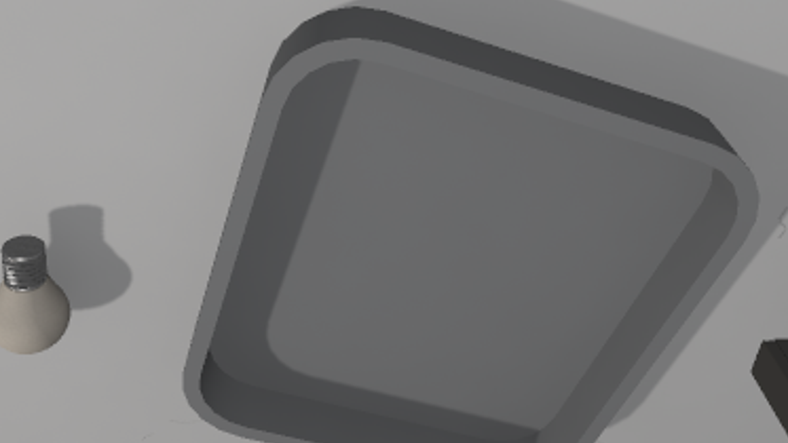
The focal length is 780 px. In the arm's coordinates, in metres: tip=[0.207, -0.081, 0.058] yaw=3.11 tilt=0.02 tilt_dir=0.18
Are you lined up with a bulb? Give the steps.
Bulb: pixel (26, 300)
Going straight down, the gripper lands at: (361, 32)
Offset right in the image ≈ -0.097 m
Offset up in the image ≈ -0.076 m
Image right, in the arm's axes = (cos(yaw), sin(yaw)) = (cos(3.11), sin(3.11)) = (-1.000, 0.032)
Image up, in the arm's axes = (-sin(yaw), cos(yaw)) = (-0.032, -1.000)
Move = offset right × image right + offset up × image up = -0.097 × (-1.000, 0.032) + (-0.076) × (-0.032, -1.000) = (0.099, 0.073) m
Goal = tip + move = (0.207, -0.081) + (0.099, 0.073) = (0.306, -0.008) m
Distance to move = √(0.099² + 0.073²) = 0.123 m
Lined up (within 0.02 m)? 0.123 ≥ 0.02, so no
